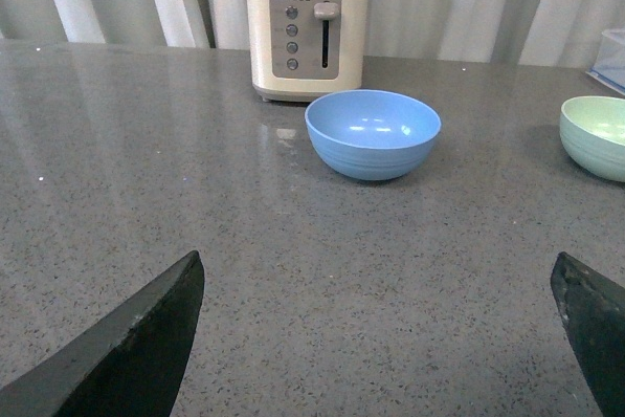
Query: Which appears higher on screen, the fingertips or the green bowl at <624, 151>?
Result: the green bowl at <624, 151>
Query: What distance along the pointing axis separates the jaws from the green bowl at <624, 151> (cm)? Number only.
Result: 27.1
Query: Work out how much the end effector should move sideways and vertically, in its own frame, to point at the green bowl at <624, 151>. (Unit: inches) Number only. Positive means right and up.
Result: (+10.4, -4.0)
